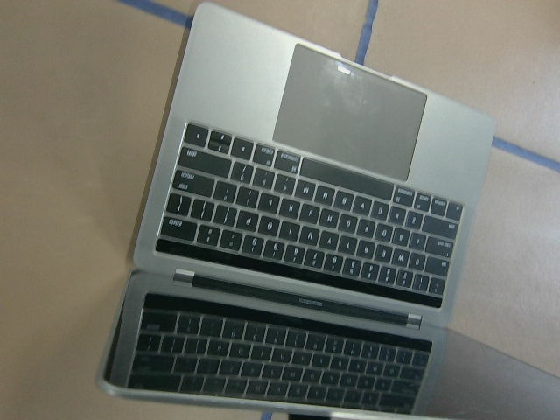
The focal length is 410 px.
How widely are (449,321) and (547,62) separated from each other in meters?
0.30

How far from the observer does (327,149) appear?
357 millimetres

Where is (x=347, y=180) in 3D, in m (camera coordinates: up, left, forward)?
(0.028, -0.060, 0.363)

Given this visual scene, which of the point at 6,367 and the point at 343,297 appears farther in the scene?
the point at 343,297

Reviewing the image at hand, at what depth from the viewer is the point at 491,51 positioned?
0.41 metres

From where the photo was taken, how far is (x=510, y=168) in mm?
429

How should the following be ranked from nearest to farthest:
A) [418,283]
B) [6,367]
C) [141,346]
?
[141,346]
[6,367]
[418,283]

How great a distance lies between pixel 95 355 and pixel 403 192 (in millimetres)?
297

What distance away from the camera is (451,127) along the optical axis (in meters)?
0.39

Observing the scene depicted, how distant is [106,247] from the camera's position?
0.32 metres

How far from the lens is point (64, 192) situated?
11.99 inches

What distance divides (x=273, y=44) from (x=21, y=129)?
8.00 inches

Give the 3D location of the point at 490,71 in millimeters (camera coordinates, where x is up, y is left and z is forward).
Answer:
(144, -215, 415)

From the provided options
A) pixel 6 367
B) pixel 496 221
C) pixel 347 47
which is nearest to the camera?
pixel 6 367

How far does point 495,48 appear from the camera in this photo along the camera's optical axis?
16.36 inches

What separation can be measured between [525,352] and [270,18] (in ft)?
1.43

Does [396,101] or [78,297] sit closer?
[78,297]

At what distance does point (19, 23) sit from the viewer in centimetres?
29.0

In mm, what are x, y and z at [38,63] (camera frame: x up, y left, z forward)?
(108, 176, 295)

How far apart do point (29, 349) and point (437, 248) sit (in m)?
0.36

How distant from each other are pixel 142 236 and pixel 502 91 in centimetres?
38.2

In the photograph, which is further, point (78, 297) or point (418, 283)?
point (418, 283)

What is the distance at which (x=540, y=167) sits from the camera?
17.35 inches
